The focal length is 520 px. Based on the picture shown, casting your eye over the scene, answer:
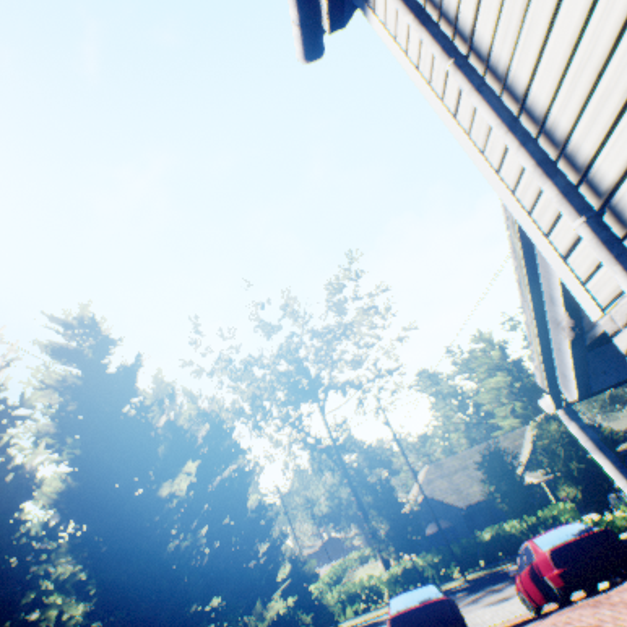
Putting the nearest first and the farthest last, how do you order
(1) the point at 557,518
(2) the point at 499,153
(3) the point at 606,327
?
(3) the point at 606,327
(2) the point at 499,153
(1) the point at 557,518

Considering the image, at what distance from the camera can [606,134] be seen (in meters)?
2.42

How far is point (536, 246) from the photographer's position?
3.31 m

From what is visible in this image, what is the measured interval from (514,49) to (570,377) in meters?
2.23

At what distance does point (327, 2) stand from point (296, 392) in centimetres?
3568

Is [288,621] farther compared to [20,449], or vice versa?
[288,621]

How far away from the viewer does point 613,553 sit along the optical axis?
13.4m

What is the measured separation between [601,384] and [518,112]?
2.08 m

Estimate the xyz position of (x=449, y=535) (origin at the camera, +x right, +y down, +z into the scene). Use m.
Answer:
(10.36, 17.87, 44.52)

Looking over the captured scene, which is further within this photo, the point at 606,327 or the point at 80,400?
the point at 80,400

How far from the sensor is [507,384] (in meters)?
79.8

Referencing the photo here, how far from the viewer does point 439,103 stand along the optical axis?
365cm

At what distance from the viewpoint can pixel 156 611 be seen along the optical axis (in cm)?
1007

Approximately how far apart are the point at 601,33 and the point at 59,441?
37.9 feet

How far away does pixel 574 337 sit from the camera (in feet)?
12.2

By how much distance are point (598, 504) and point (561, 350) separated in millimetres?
24340

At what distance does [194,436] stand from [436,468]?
129ft

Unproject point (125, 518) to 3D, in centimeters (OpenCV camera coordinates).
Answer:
(-399, 431, 1044)

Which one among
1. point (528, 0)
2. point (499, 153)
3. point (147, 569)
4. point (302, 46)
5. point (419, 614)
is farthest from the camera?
point (419, 614)

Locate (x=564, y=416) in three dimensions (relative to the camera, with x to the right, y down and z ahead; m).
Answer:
(1.78, 0.76, 4.18)

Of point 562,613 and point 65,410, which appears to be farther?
point 562,613

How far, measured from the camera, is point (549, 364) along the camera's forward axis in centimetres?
404

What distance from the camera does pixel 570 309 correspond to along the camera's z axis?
3.61 m
